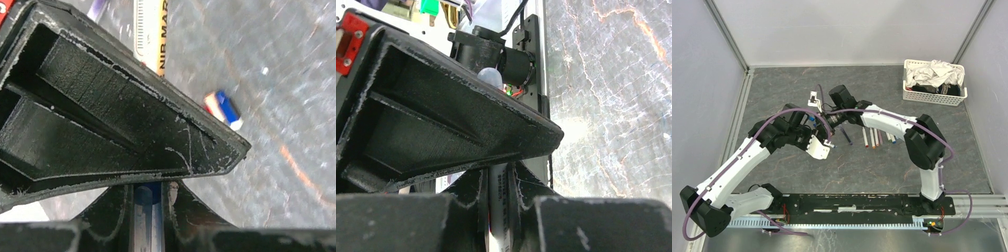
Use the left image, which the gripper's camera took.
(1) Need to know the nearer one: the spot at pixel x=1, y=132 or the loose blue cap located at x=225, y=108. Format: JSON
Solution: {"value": "spot at pixel x=1, y=132"}
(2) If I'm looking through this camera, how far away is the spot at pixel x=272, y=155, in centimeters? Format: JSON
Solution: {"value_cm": 31.2}
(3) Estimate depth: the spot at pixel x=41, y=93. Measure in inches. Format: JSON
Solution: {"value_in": 3.4}
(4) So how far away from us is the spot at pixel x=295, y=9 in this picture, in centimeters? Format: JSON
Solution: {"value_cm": 24.1}
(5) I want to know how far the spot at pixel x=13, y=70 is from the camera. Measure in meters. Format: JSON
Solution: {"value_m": 0.077}
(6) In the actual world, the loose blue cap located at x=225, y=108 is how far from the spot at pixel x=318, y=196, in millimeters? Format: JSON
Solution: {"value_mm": 134}
